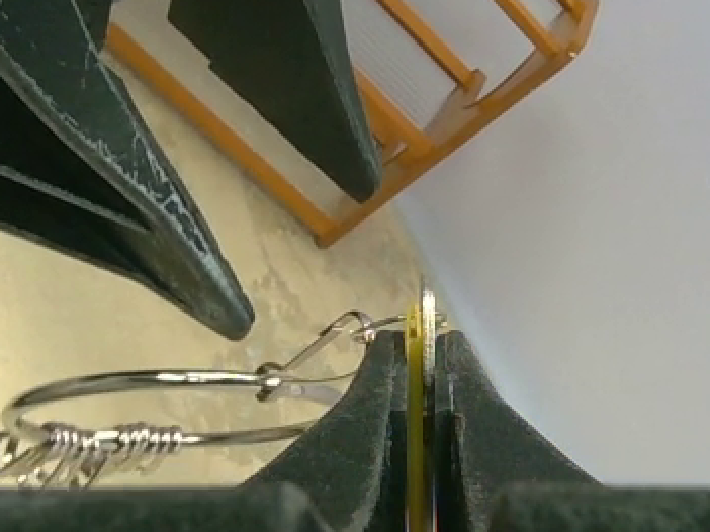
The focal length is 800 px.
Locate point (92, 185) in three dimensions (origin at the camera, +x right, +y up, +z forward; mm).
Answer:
(-56, 18, 177)

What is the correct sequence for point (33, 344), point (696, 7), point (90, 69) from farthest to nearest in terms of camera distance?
point (696, 7) → point (33, 344) → point (90, 69)

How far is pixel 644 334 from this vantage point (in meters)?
0.713

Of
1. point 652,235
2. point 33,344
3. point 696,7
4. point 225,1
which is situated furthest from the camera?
point 652,235

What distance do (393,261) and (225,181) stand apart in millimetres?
188

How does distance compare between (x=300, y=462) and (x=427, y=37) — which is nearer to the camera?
(x=300, y=462)

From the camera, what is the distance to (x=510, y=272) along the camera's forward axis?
0.792 meters

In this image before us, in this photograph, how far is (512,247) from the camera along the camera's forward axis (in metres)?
0.785

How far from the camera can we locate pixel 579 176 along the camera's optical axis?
723 mm

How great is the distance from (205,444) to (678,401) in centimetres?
42.3

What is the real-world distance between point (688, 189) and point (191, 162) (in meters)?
0.425

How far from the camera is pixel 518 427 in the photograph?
0.094 metres

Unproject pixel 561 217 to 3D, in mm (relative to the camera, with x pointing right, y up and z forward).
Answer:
(197, 46, 744)

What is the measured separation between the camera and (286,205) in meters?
0.731

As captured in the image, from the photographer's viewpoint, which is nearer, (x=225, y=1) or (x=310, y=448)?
(x=310, y=448)

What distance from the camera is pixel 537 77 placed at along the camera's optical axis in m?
0.546

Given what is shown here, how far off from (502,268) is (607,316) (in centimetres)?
11.9

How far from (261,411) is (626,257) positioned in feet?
1.154

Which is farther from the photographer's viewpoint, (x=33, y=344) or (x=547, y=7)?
(x=547, y=7)

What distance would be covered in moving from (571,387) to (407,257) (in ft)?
0.684

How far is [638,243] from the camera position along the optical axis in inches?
27.54

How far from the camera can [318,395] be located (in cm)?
65.2

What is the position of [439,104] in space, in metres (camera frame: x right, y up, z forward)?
(0.076, 0.143, 0.701)
